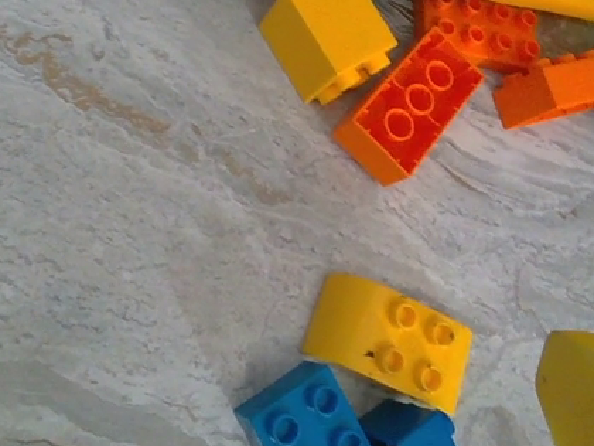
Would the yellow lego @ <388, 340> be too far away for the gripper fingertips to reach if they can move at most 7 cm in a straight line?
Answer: yes
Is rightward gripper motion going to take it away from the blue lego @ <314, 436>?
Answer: no
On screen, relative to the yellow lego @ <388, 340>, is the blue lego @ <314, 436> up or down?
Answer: down
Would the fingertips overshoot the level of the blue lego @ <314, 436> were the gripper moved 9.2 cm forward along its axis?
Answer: yes
